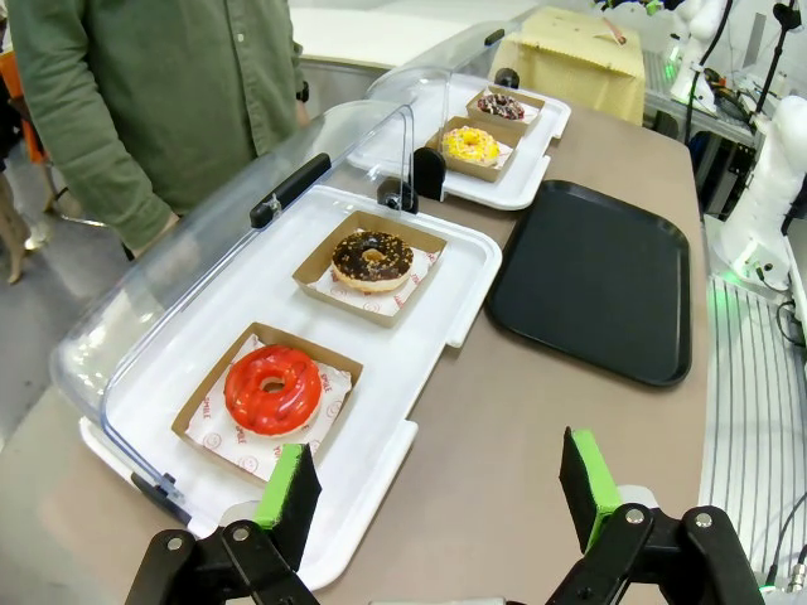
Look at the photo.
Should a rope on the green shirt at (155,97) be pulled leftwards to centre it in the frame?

no

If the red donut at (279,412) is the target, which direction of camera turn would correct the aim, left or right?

left

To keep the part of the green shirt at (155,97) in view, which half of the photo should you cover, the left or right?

right

